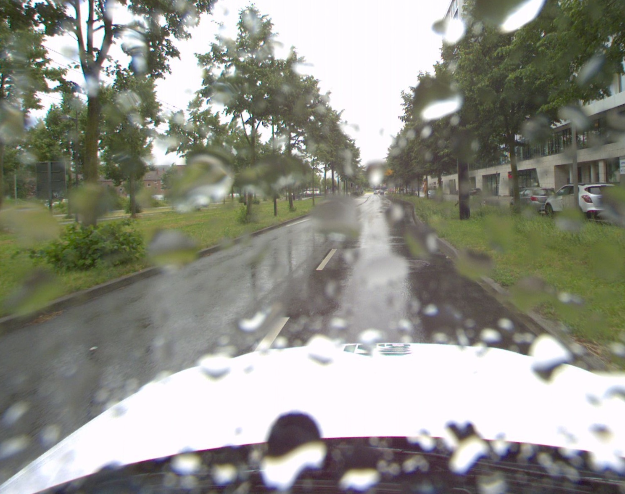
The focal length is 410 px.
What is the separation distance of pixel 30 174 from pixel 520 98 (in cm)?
4310

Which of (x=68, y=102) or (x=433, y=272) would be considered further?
(x=68, y=102)

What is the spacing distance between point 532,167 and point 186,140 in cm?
3874

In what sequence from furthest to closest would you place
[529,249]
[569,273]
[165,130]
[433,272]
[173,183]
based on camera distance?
[173,183] > [165,130] > [529,249] > [433,272] > [569,273]

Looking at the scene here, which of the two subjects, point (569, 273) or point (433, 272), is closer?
point (569, 273)

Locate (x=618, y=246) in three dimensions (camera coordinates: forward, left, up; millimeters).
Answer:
(6841, -5647, -24)

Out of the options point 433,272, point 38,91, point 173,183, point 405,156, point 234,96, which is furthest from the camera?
point 173,183

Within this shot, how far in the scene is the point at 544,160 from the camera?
41.5 m

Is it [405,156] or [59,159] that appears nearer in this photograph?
[59,159]

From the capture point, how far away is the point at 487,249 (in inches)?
337

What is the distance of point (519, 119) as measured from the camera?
14.8 m

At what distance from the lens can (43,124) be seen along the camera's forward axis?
39349 mm

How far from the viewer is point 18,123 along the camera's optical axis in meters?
21.5

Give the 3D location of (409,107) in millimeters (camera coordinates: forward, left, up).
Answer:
(25181, -6424, 9009)

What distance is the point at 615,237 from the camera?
27.5 ft

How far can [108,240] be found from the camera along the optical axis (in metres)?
8.24

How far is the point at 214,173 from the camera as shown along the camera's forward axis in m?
71.2

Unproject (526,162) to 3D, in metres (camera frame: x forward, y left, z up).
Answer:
(47.01, -26.95, 10.39)

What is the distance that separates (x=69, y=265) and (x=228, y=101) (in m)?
9.84

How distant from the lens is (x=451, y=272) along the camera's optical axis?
7.25 metres

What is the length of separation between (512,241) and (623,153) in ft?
89.5

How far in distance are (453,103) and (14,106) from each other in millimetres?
20787

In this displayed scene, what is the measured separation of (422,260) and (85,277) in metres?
6.02
